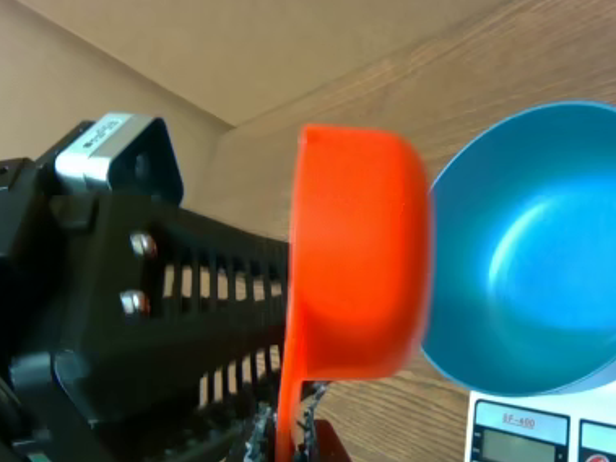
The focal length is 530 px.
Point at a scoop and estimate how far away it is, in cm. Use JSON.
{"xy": [360, 226], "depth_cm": 9.0}
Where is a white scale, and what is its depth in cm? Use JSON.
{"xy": [611, 457], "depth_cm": 28.8}
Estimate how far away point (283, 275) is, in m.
0.152
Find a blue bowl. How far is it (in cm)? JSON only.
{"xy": [561, 204], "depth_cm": 33.8}
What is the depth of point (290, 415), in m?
0.086
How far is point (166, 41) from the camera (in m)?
0.747
